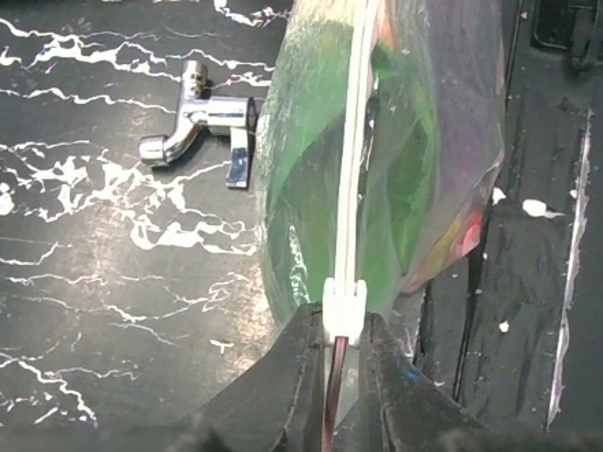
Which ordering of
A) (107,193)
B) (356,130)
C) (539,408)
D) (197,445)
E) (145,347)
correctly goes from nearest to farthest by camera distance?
1. (197,445)
2. (356,130)
3. (539,408)
4. (145,347)
5. (107,193)

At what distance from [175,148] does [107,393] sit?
17.9cm

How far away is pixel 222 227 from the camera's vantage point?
1.428 feet

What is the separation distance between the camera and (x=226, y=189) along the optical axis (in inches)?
17.43

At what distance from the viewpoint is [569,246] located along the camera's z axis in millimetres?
410

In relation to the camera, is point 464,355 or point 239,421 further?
point 464,355

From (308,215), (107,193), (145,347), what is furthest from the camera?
(107,193)

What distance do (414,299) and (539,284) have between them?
8.9cm

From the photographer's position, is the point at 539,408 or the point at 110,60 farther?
the point at 110,60

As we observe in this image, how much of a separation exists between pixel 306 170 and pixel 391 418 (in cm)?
10.8

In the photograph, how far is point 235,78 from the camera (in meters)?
0.465

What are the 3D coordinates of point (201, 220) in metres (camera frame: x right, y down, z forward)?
(-0.071, -0.004, 0.438)

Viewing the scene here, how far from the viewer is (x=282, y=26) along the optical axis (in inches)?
18.62

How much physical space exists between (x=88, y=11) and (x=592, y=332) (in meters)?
0.455

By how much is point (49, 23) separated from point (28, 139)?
0.325 feet

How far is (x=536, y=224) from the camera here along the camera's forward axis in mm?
418

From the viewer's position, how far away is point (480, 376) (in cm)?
39.5

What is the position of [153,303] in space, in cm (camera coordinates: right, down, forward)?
(-10.3, 5.5, 42.5)

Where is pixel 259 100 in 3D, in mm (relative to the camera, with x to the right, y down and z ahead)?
(-31, -95, 459)

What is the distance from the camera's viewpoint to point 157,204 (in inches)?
17.48

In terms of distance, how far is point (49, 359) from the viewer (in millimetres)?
421

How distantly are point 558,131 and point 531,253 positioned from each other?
9.8 centimetres

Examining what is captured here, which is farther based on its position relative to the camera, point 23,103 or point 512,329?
point 23,103
